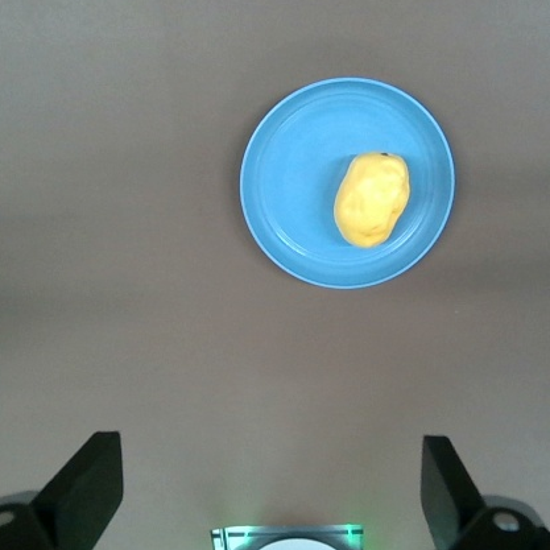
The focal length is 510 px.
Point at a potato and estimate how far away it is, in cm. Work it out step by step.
Location: (371, 199)
Edge pixels: (351, 242), (391, 155)
Size in the image = √((391 - 351)² + (242 - 155)²) = 96 px
Real size ≈ 8.6 cm
Depth = focal length · real size / size in the image = 510 · 8.6 / 96 = 45.7 cm
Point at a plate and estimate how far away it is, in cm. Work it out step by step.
Location: (288, 193)
Edge pixels: (240, 183), (455, 183)
Size in the image = 455 - 240 = 215 px
Real size ≈ 19.9 cm
Depth = focal length · real size / size in the image = 510 · 19.9 / 215 = 47.2 cm
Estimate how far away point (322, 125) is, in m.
0.47
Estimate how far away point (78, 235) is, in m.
0.51
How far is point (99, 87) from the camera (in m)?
0.46
